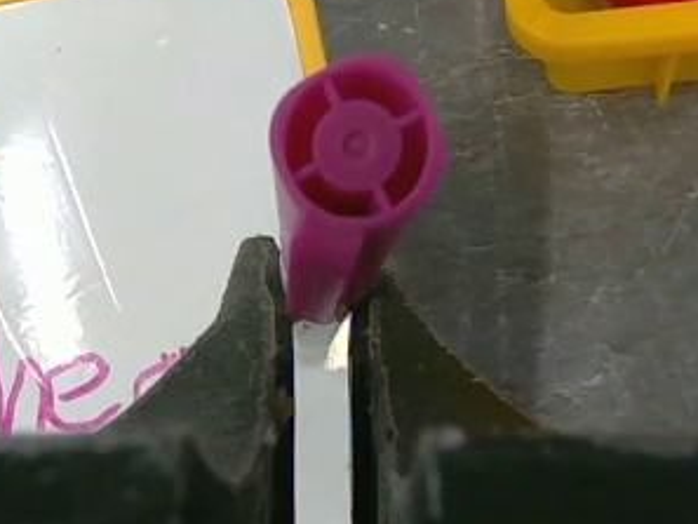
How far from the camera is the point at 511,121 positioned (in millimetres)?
331

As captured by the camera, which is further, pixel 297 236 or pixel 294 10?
pixel 294 10

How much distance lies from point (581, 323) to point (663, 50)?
0.09 m

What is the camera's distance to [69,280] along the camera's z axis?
0.23 m

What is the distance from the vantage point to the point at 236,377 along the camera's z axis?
101 mm

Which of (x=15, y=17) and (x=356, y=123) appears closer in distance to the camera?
(x=356, y=123)

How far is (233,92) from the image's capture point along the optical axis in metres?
0.21

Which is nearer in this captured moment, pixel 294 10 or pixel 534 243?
pixel 294 10

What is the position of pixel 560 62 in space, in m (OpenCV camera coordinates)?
(0.072, -0.068, 0.310)

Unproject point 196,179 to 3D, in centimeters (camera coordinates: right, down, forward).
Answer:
(-3.6, -1.9, 21.5)

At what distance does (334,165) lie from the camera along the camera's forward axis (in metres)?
0.07

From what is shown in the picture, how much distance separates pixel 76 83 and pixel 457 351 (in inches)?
6.17

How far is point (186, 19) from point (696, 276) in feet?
0.62

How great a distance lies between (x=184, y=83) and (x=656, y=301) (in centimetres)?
17.6

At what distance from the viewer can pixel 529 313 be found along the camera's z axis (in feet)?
1.01

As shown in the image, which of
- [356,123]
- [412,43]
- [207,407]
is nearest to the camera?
[356,123]

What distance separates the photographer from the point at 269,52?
0.20 metres

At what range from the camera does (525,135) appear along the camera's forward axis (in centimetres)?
32.8

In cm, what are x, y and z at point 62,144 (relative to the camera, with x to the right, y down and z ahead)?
(-6.8, -2.8, 21.6)

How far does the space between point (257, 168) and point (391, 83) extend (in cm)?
14.8

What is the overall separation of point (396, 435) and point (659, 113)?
0.27 meters

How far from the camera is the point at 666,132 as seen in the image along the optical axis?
1.047 ft

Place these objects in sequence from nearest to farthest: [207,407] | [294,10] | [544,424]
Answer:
[207,407]
[294,10]
[544,424]
